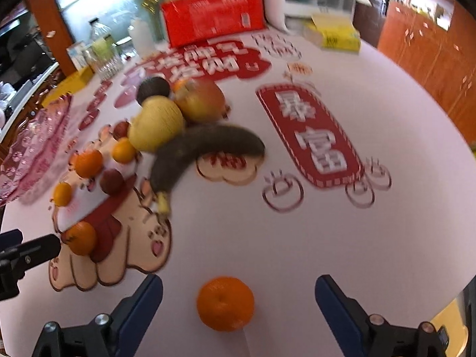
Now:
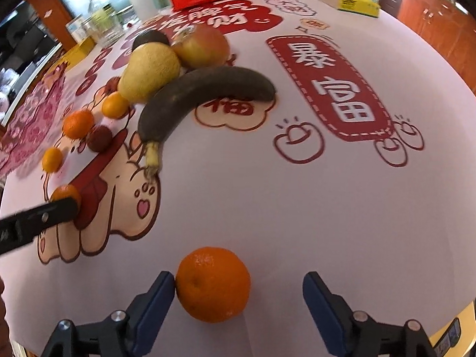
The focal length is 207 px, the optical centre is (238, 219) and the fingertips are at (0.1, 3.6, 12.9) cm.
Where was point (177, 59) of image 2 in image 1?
[181, 114]
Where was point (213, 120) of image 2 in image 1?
[212, 173]
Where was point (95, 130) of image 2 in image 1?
[108, 174]
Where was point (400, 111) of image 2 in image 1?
[371, 153]
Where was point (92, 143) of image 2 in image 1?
[106, 186]
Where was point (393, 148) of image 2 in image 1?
[362, 191]
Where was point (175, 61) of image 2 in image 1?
[180, 118]
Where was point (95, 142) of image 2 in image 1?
[108, 185]
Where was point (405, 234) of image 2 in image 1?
[371, 261]
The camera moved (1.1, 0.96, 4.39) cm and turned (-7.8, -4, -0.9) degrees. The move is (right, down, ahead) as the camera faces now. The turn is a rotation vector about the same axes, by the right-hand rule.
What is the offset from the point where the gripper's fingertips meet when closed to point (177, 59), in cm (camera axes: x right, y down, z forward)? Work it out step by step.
Same point in image 1: (181, 114)
Lens distortion: too large to triangulate
Estimated depth ≈ 15.3 cm
Right of the camera ≈ -6.1 cm
Down from the camera ≈ -16.0 cm
From the fingertips = (right, down, depth) − fingertips = (-6.1, -16.0, 15.3) − (0.1, 3.6, 12.9) = (-6.2, -19.6, 2.4) cm
Between the fingers? no
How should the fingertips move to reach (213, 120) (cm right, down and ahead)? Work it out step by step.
Same point in image 1: (212, 173)
Lens distortion: too large to triangulate
Estimated depth ≈ 17.4 cm
Right of the camera ≈ -2.3 cm
Down from the camera ≈ -9.1 cm
From the fingertips = (right, down, depth) − fingertips = (-2.3, -9.1, 17.4) − (0.1, 3.6, 12.9) = (-2.4, -12.7, 4.5) cm
Between the fingers? no
